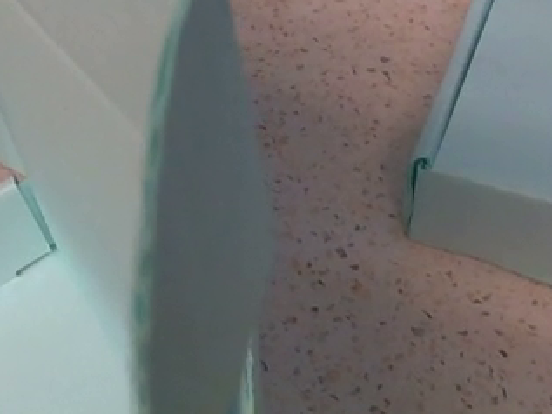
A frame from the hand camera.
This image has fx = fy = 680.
Q: Please report the distance between the lens and the spot at <53, 331>. (in inches) A rough figure will do.
A: 9
Q: At what distance from the camera does the spot at <373, 336> appear, in inches? A rough figure will do.
A: 9
Q: Camera distance of the spot at <418, 326>, in inches? A rough figure will do.
A: 9
Q: Range to the spot at <462, 162>, in inches? A rough figure will do.
A: 9
